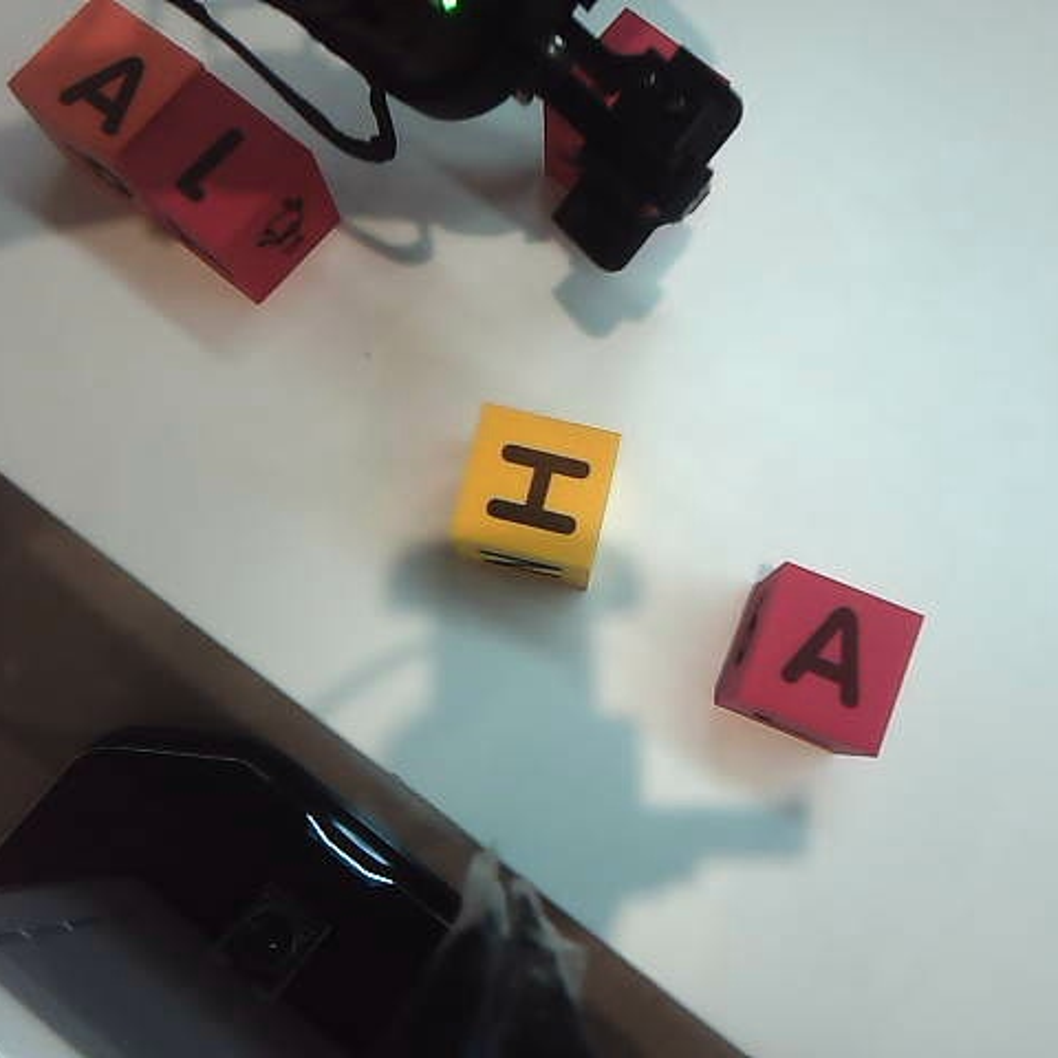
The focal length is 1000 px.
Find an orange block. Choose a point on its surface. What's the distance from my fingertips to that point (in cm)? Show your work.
Where the fingertips would meet: pixel (505, 915), depth ≈ 9.6 cm
Orange block: pixel (109, 71), depth ≈ 37.7 cm
Forward = object depth − fingertip depth = 37.7 − 9.6 = 28.1 cm
Right of the fingertips ≈ -17.5 cm
Down from the fingertips ≈ -20.7 cm
Total distance = √(forward² + right² + down²) = √(28.1² + (-17.5)² + (-20.7)²) = 39.0 cm
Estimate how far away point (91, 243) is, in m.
0.408
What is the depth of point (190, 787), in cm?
103.8
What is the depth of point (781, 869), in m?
0.371
